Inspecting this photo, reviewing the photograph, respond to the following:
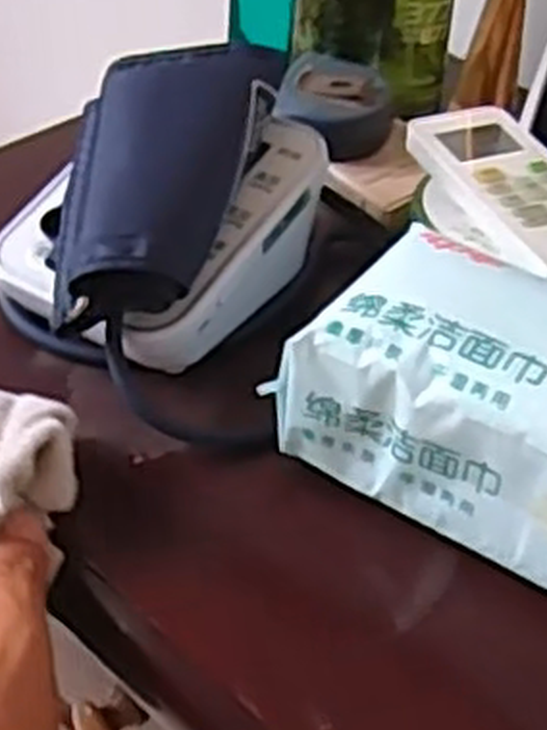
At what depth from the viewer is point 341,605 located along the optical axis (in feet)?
1.350

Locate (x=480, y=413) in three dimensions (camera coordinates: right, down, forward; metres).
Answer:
(0.072, 0.017, 0.388)

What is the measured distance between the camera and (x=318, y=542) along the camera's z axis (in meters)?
0.431

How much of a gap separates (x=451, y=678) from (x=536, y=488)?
7.2 centimetres

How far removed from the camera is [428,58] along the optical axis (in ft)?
2.127

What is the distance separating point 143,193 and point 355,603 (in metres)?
0.178

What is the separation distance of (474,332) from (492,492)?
0.057 meters

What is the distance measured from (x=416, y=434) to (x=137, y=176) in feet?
0.506

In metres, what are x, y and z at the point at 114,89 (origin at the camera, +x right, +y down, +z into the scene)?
(-0.070, -0.122, 0.494)

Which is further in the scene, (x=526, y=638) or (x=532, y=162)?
(x=532, y=162)

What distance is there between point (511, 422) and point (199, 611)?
130mm

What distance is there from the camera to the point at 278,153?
0.507m

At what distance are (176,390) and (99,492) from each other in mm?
67

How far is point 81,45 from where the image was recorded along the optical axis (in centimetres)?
113.0

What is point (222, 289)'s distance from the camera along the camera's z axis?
47.3 cm

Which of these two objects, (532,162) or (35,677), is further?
(532,162)

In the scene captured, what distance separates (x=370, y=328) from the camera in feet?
1.342

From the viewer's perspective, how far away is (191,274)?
44.8cm

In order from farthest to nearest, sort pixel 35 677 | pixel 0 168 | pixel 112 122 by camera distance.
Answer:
pixel 0 168
pixel 112 122
pixel 35 677

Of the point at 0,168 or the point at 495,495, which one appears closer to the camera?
the point at 495,495

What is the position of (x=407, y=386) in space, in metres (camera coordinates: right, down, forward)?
(0.048, 0.007, 0.399)

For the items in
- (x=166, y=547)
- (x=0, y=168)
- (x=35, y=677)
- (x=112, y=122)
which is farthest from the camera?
(x=0, y=168)

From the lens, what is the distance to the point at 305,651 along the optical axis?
1.300ft
